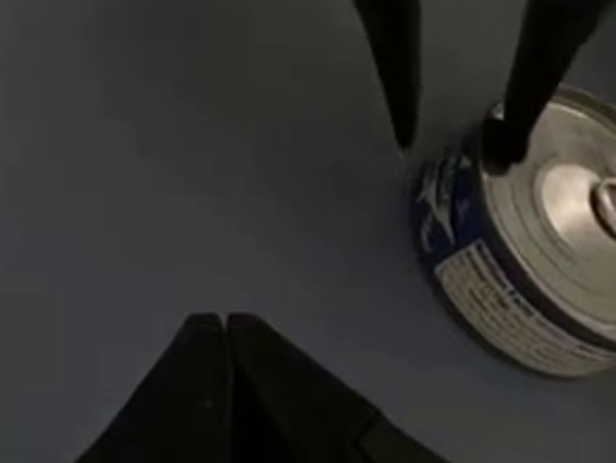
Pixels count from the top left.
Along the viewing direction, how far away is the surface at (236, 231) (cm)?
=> roughly 22.0 centimetres
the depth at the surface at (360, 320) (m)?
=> roughly 0.228 metres
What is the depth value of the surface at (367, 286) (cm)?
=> roughly 23.4 centimetres
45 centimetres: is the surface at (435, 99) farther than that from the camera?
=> nope
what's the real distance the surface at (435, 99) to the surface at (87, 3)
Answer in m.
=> roughly 0.124 metres
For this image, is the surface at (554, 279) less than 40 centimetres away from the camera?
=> yep
